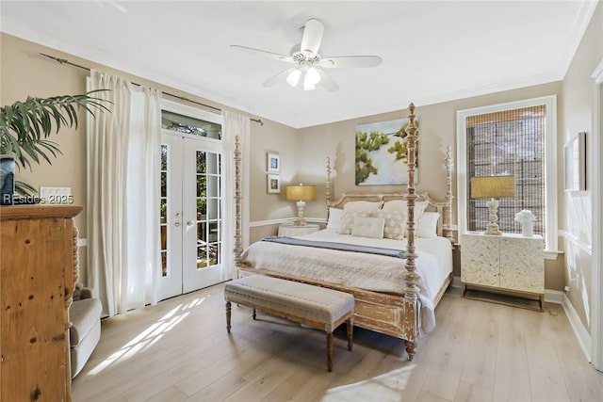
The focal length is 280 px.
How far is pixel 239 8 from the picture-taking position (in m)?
2.18

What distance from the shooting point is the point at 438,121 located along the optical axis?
13.5ft

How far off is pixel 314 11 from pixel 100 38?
78.8 inches

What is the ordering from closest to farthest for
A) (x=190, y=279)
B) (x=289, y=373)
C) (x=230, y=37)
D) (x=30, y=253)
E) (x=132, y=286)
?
(x=30, y=253) < (x=289, y=373) < (x=230, y=37) < (x=132, y=286) < (x=190, y=279)

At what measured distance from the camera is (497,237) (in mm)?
3291

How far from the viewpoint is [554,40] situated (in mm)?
2646

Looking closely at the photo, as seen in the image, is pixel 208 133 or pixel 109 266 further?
pixel 208 133

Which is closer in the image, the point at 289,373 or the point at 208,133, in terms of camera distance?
the point at 289,373

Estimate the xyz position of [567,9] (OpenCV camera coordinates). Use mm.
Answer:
(2083, -1497, 2215)

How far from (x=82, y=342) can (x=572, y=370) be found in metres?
3.50

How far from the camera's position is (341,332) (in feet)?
8.75

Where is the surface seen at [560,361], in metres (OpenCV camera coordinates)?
(1.97, 1.22, 2.15)

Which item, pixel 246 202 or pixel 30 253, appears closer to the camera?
pixel 30 253

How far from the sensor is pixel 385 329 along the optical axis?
7.63 ft

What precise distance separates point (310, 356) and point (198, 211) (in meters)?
2.48

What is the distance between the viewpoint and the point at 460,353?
2281mm

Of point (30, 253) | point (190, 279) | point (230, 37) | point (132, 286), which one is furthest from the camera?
point (190, 279)

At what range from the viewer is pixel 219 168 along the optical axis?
4156 millimetres

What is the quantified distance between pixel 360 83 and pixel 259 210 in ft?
8.13

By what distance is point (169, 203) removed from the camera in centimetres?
354

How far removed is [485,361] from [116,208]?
3.58 metres

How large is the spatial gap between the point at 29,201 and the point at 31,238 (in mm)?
280

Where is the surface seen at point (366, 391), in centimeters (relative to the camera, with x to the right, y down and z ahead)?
(42, 124, 184)
